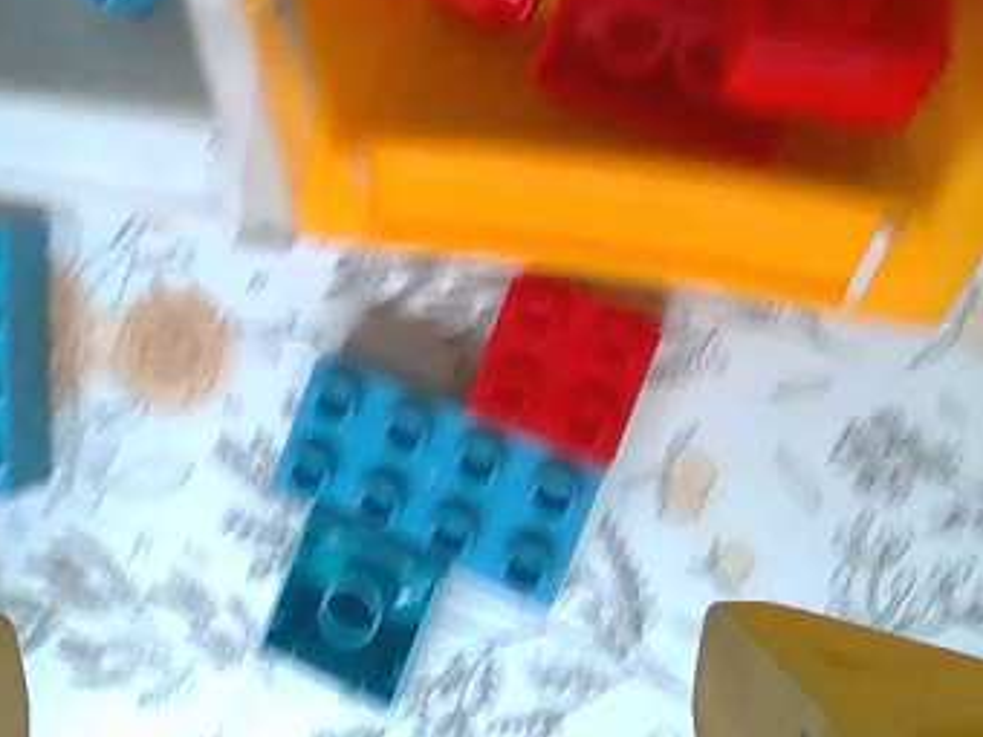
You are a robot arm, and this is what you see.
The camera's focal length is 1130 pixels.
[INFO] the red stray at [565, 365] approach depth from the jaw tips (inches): 4.9
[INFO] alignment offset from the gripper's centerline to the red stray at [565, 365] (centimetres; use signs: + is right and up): [4.3, -4.8]
